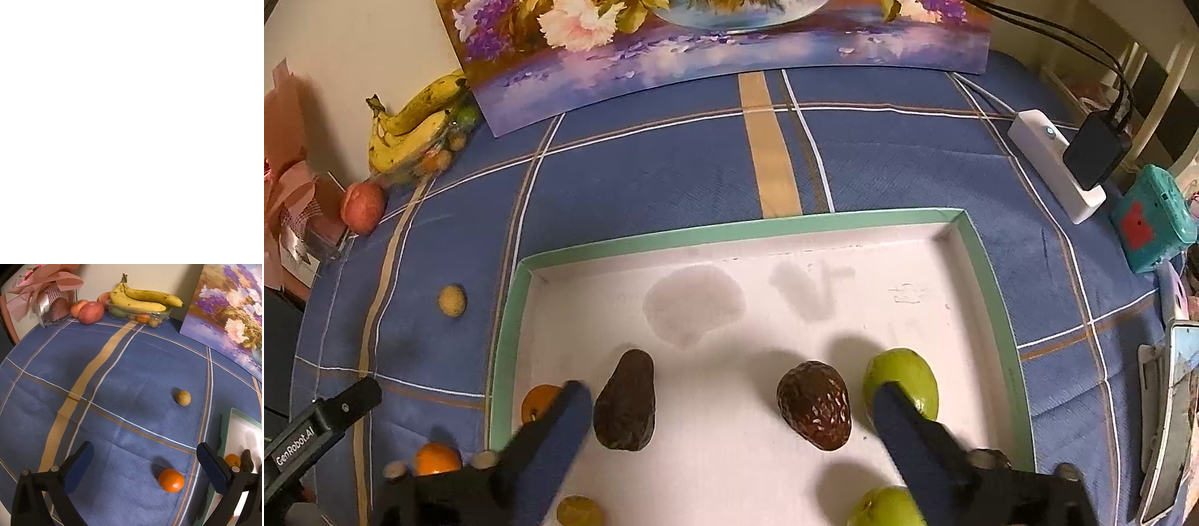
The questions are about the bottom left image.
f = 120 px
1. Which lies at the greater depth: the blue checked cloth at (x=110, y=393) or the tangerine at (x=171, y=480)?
I'd go with the blue checked cloth.
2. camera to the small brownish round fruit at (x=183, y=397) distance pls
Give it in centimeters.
Depth: 18 cm.
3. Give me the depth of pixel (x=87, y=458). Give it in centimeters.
Around 9 cm.
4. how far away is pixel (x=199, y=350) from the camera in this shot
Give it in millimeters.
The camera is 274 mm from pixel (x=199, y=350).
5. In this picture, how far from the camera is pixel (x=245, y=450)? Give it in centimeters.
Maybe 14 cm.
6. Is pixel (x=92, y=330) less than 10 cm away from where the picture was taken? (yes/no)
no
